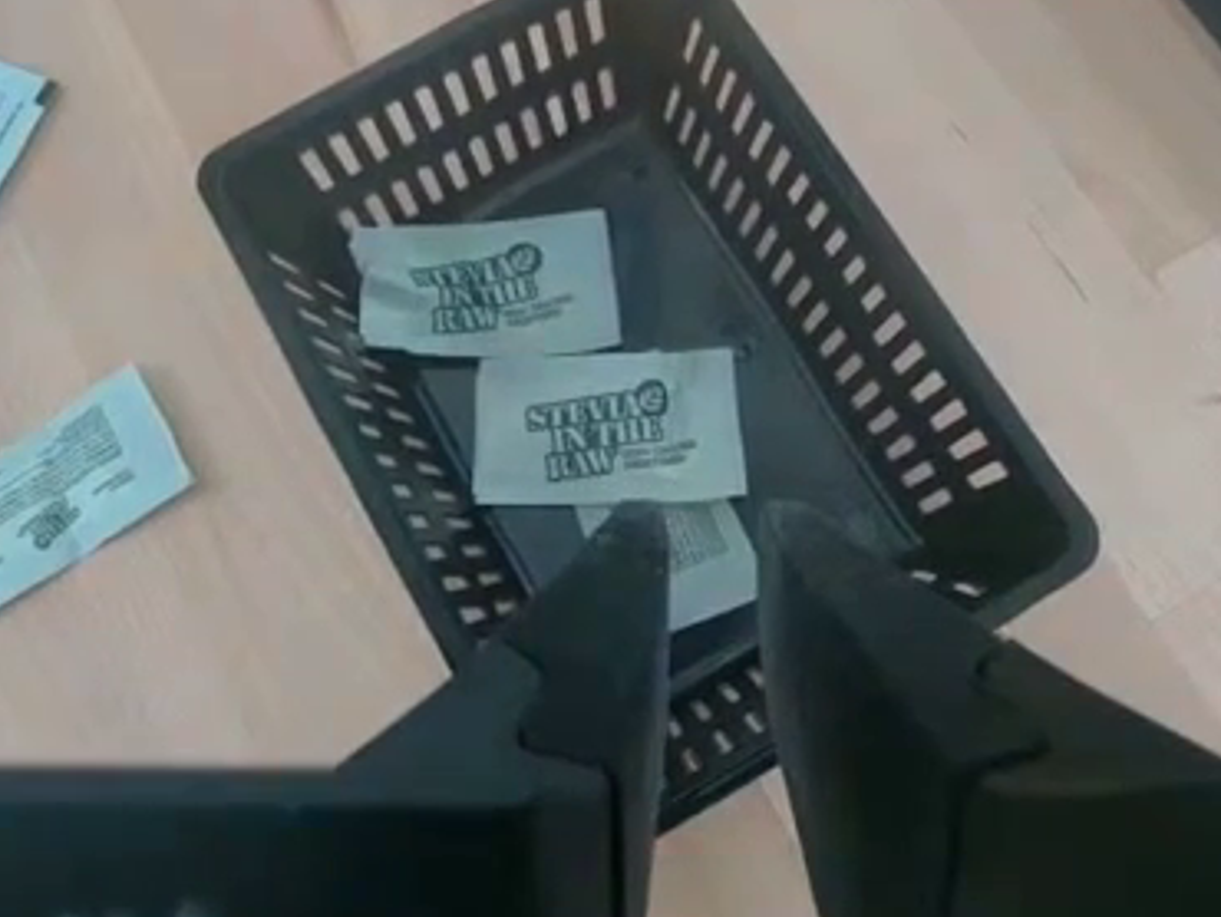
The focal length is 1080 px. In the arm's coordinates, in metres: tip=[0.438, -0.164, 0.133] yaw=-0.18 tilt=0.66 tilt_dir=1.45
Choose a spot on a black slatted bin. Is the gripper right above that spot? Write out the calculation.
Black slatted bin: pixel (592, 97)
Where the gripper would land: (669, 655)
Gap right in the picture ≈ -0.016 m
Gap up in the picture ≈ 0.127 m
Picture right, in the arm's axes = (cos(yaw), sin(yaw)) = (cos(-0.18), sin(-0.18)) = (0.984, -0.179)
Picture up, in the arm's axes = (-sin(yaw), cos(yaw)) = (0.179, 0.984)
Move = gap right * picture right + gap up * picture up = -0.016 * (0.984, -0.179) + 0.127 * (0.179, 0.984) = (0.007, 0.128) m
New position = tip + move = (0.438, -0.164) + (0.007, 0.128) = (0.445, -0.036) m
Distance to move = sqrt(0.007^2 + 0.128^2) = 0.128 m
Lined up (within 0.02 m)? 0.128 >= 0.02, so no
